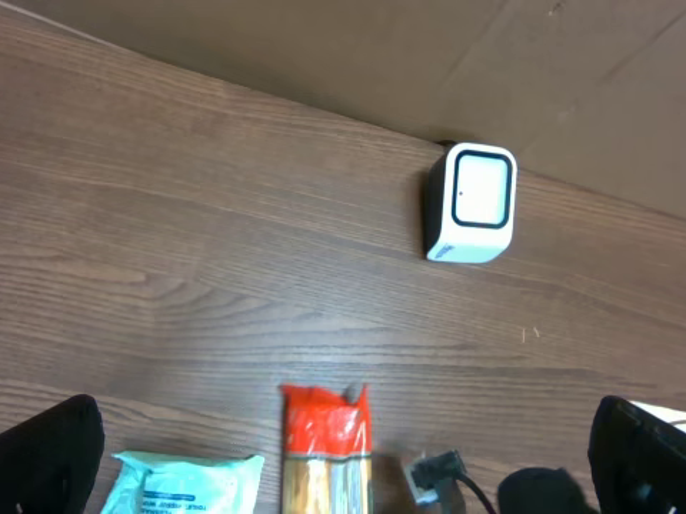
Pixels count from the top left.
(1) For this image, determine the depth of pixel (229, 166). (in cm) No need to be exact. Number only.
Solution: 53
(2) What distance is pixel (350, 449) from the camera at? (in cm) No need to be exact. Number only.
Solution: 47
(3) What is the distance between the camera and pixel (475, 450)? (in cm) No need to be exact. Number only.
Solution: 51
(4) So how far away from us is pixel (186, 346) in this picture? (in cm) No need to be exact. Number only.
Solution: 46
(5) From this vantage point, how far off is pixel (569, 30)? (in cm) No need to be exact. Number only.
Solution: 44
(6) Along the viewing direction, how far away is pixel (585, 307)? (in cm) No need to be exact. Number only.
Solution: 61
